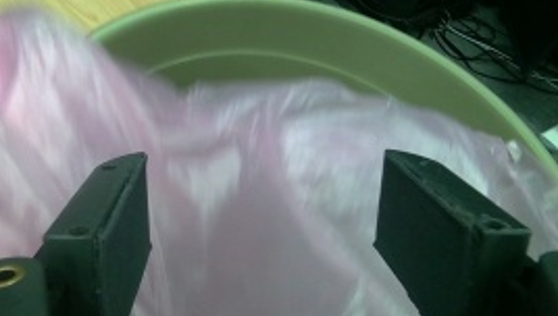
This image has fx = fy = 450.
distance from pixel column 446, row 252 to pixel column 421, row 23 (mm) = 1812
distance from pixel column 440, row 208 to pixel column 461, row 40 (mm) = 1950
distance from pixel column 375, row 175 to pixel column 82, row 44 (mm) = 131
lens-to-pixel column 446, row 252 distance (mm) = 82
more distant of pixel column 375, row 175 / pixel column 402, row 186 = pixel column 375, row 175
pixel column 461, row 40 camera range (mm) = 1851
